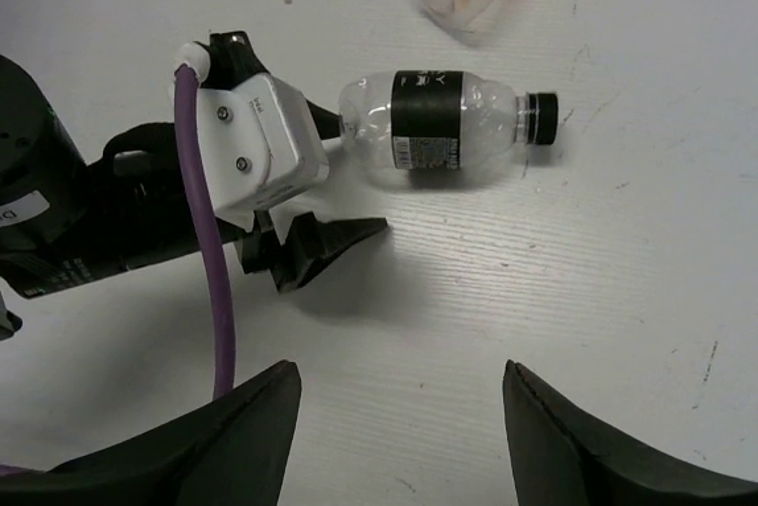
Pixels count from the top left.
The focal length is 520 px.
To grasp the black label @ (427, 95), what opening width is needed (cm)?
4.1
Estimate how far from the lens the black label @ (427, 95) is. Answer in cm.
30.5
